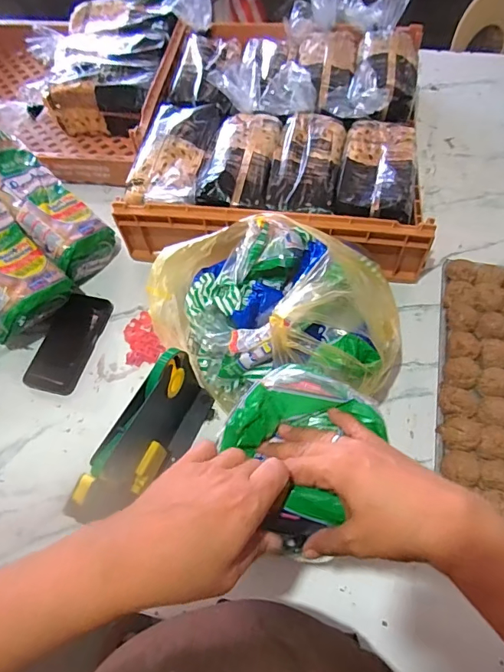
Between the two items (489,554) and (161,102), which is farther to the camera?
(161,102)

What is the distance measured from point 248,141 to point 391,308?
367mm

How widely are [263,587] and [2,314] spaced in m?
0.508

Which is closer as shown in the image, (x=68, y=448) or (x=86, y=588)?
(x=86, y=588)

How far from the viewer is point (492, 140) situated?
0.888 m

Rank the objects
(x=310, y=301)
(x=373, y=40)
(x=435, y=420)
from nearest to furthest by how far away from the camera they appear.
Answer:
(x=310, y=301)
(x=435, y=420)
(x=373, y=40)

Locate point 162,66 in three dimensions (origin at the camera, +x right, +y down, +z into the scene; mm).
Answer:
(-178, -533, 884)

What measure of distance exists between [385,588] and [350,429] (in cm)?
27.2

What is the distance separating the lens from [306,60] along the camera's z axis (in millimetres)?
858

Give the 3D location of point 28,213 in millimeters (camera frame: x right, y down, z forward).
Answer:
(-345, -190, 689)

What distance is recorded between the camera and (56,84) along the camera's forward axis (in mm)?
885

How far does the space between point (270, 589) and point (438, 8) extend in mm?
1909

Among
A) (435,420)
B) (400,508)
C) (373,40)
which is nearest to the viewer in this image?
(400,508)

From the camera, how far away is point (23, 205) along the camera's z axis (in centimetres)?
69.2

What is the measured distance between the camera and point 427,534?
0.900 ft

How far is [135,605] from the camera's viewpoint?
253mm

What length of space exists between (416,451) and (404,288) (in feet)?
0.859

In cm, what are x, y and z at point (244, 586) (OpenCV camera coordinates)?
(-0.8, 28.9, 51.3)

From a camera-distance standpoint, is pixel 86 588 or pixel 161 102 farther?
pixel 161 102

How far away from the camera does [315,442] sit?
353mm

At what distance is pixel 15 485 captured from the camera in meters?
0.614

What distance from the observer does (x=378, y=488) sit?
0.288 meters

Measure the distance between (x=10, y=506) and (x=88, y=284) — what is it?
0.358 m
